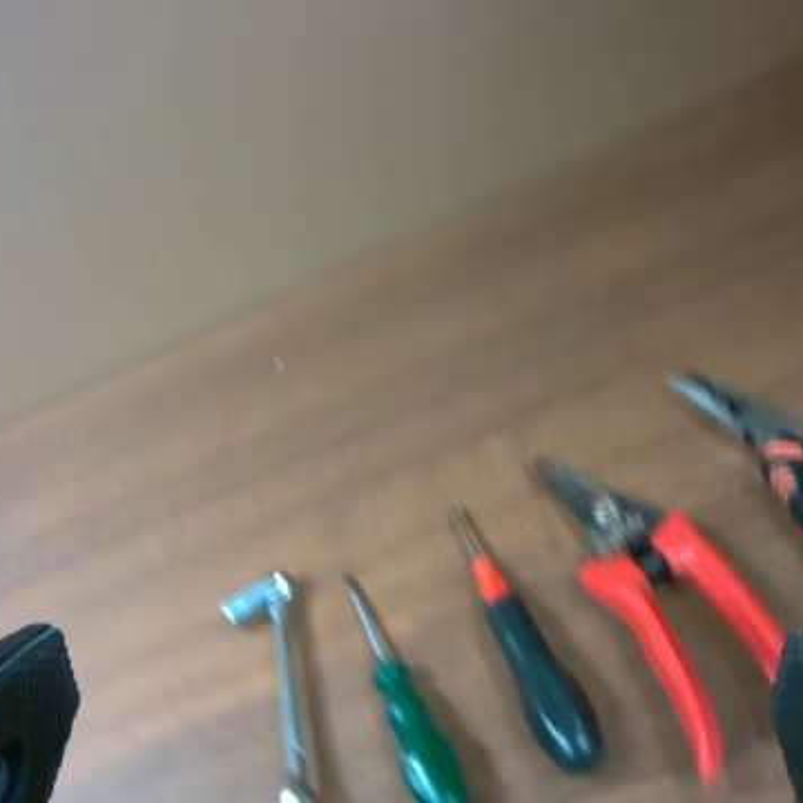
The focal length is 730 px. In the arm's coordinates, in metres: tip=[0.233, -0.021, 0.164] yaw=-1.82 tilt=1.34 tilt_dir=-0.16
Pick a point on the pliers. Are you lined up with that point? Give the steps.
Pliers: at (799, 447)
Spot straight below the gripper: below the image
Offset right in the image ≈ 0.106 m
Offset up in the image ≈ 0.175 m
Image right, in the arm's axes = (cos(yaw), sin(yaw)) = (cos(-1.82), sin(-1.82)) = (-0.247, -0.969)
Image up, in the arm's axes = (-sin(yaw), cos(yaw)) = (0.969, -0.247)
Move = offset right × image right + offset up × image up = 0.106 × (-0.247, -0.969) + 0.175 × (0.969, -0.247) = (0.143, -0.146) m
Goal = tip + move = (0.233, -0.021) + (0.143, -0.146) = (0.376, -0.167) m
Distance to move = √(0.143² + (-0.146)²) = 0.204 m
Lined up (within 0.02 m)? 0.204 ≥ 0.02, so no
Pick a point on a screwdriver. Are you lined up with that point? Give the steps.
Screwdriver: at (422, 770)
Spot straight below the gripper: below the image
Offset right in the image ≈ -0.060 m
Offset up in the image ≈ 0.063 m
Image right, in the arm's axes = (cos(yaw), sin(yaw)) = (cos(-1.82), sin(-1.82)) = (-0.247, -0.969)
Image up, in the arm's axes = (-sin(yaw), cos(yaw)) = (0.969, -0.247)
Move = offset right × image right + offset up × image up = -0.060 × (-0.247, -0.969) + 0.063 × (0.969, -0.247) = (0.076, 0.043) m
Goal = tip + move = (0.233, -0.021) + (0.076, 0.043) = (0.309, 0.022) m
Distance to move = √(0.076² + 0.043²) = 0.087 m
Lined up (within 0.02 m)? 0.087 ≥ 0.02, so no
